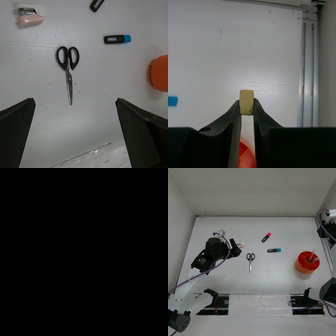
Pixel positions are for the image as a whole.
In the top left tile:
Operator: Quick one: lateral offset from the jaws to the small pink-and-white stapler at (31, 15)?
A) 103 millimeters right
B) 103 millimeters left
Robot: B)
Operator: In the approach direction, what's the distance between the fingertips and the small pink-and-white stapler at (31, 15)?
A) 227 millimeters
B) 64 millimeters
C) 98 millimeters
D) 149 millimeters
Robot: A)
